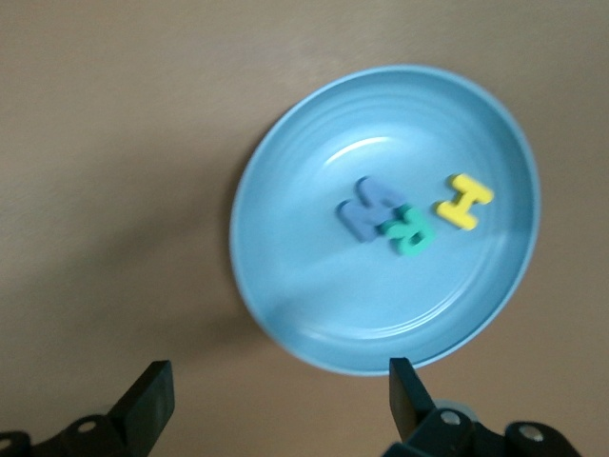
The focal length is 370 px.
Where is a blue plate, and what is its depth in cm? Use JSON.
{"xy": [347, 304], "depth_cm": 25.7}
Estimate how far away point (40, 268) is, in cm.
22.5
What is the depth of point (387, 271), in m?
0.26
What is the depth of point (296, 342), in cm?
24.1
